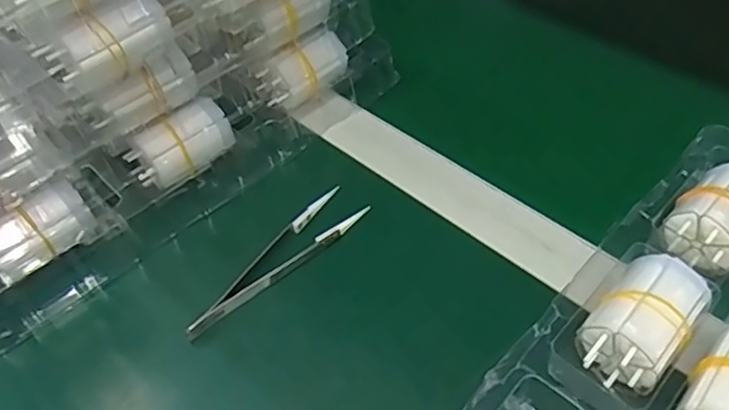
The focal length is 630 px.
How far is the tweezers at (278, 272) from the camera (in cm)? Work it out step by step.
Edges: (189, 340), (369, 205)
True span across the view ≈ 12.7 cm
Span in the image = √((369 − 189)² + (340 − 205)²) = 225 px
Distance = focal length × true span ÷ span in the image = 630 × 12.7 ÷ 225 = 35.6 cm
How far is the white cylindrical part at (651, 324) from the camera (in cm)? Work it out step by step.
Edges: (691, 267), (603, 383)
True span across the view ≈ 6.9 cm
Span in the image = √((691 − 603)² + (383 − 267)²) = 146 px
Distance = focal length × true span ÷ span in the image = 630 × 6.9 ÷ 146 = 29.8 cm
